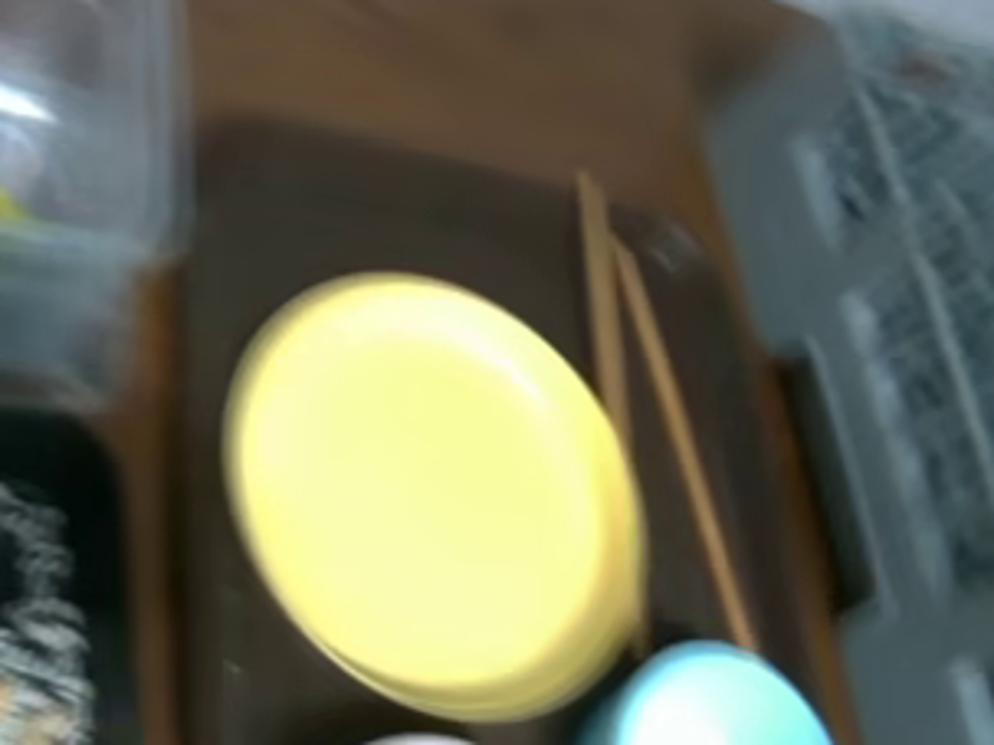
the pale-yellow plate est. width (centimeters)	19
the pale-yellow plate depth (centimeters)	45
